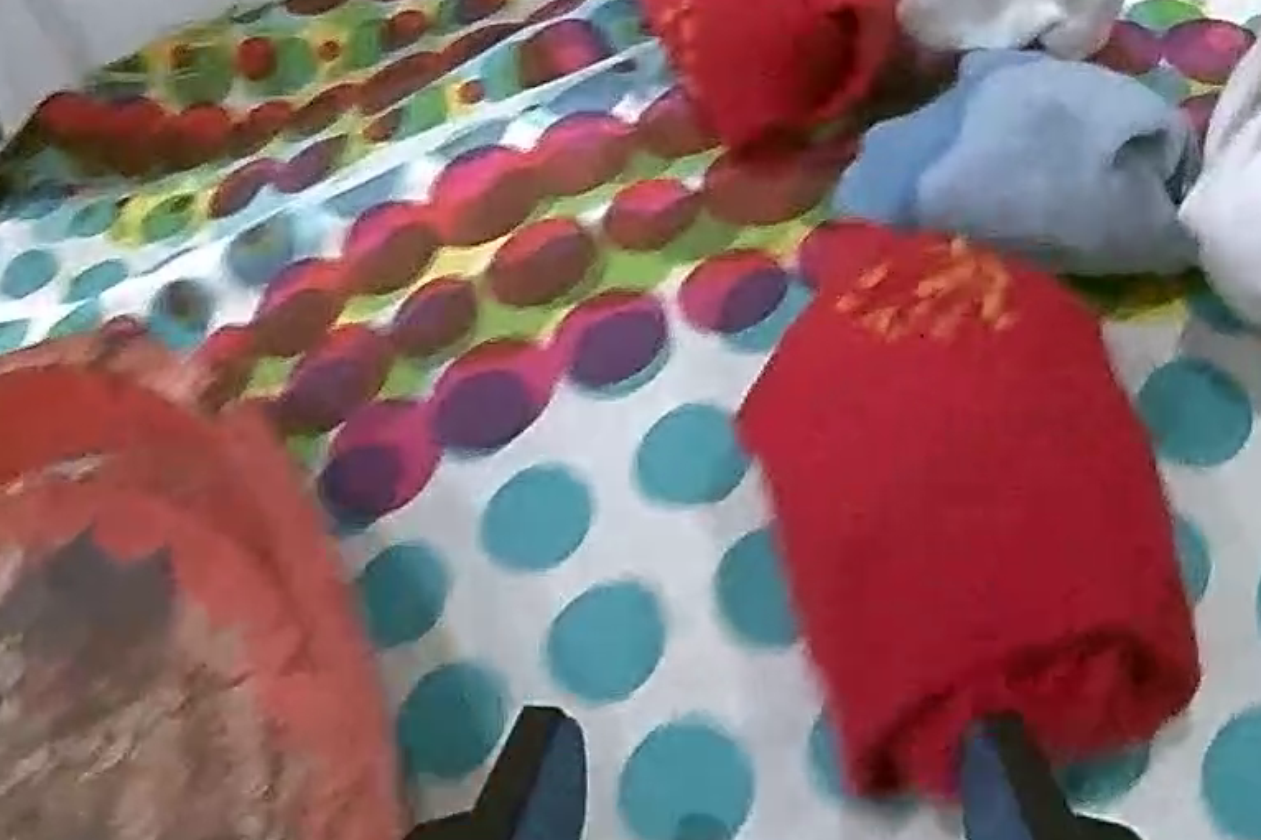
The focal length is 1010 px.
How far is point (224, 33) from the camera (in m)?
0.317
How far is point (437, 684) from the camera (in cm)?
18.9
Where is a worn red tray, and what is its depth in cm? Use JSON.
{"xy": [60, 634], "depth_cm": 21.5}
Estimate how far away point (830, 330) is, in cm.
16.7
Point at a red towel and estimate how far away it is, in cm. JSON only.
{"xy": [955, 457], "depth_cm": 14.1}
